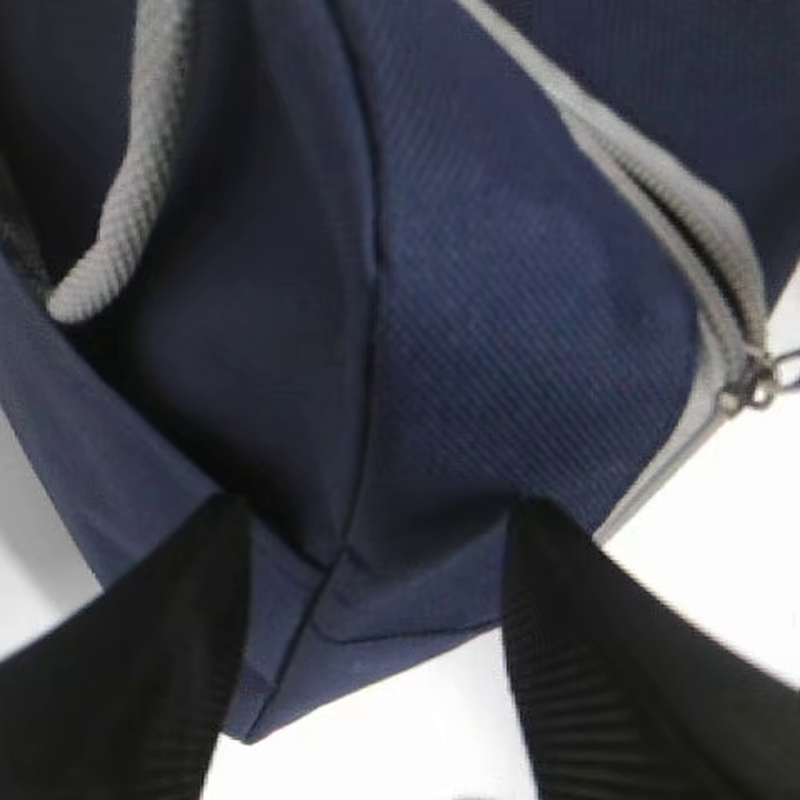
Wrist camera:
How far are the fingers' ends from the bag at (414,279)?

2.0 inches

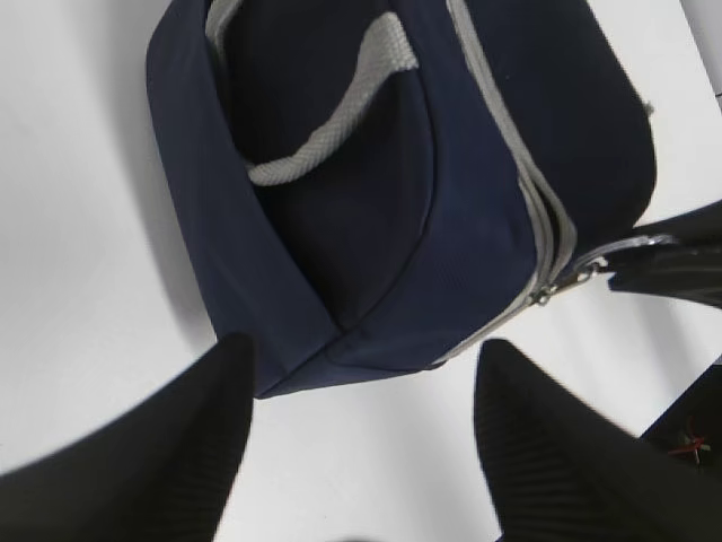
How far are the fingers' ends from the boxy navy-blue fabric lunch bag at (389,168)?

3.8 inches

